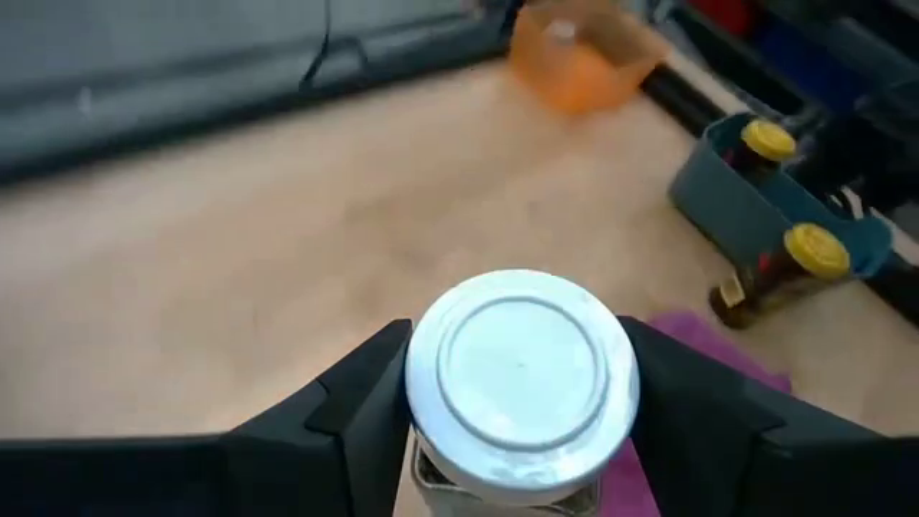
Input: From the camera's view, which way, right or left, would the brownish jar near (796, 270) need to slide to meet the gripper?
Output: Left
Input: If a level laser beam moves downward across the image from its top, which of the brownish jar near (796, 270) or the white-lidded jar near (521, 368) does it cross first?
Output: The brownish jar
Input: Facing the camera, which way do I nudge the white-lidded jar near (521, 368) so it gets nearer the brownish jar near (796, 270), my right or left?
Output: Left
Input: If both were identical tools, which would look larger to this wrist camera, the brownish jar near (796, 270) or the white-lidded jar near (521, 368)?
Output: The white-lidded jar
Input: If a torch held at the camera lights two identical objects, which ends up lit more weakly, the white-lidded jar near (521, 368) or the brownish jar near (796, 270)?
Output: The brownish jar
